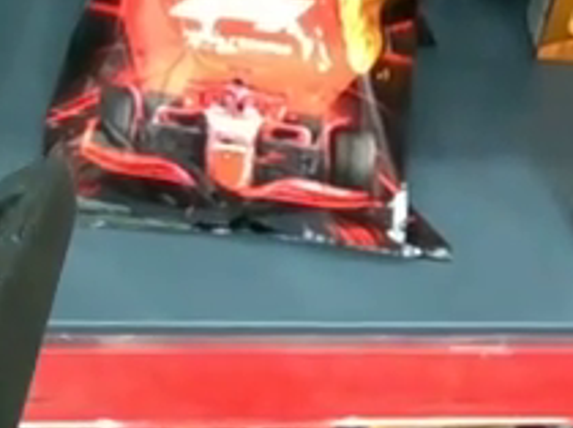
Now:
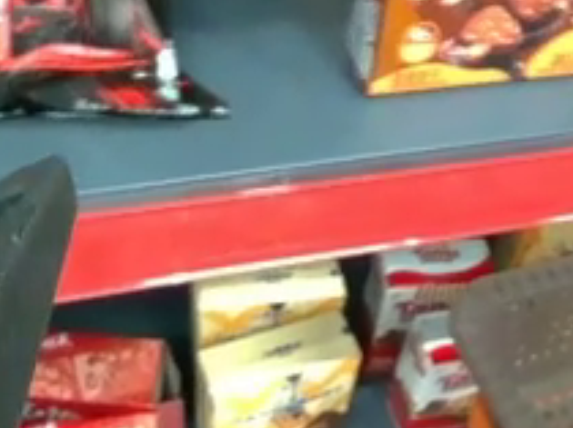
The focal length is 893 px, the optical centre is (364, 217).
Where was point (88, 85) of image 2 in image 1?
[319, 218]
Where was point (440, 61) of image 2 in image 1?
out of view
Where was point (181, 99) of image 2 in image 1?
[406, 241]
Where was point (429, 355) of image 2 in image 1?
out of view
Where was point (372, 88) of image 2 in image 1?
out of view
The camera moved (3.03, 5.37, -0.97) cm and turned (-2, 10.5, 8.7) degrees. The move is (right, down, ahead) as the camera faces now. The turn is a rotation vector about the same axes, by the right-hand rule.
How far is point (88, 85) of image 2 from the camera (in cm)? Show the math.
Same point in image 1: (319, 218)
Lens distortion: small
Corrected for the turn = (319, 218) rotated by (2, -10.5, -8.7) degrees = (150, 206)
Disparity in y = 206 - 85 = 121 px
Pixels from centre = 206 - 217 = -11 px
Depth = (focal length * move down - pixels from centre * move ahead) / disparity = (893 * 5.37 - (-11) * (-0.97)) / 121 = (4795.41 - 10.67) / 121 = 4784.74 / 121 = 39.5 cm
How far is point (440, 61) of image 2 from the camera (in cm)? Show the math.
Same point in image 1: out of view, so can't triangulate
Estimated depth: about 45.1 cm
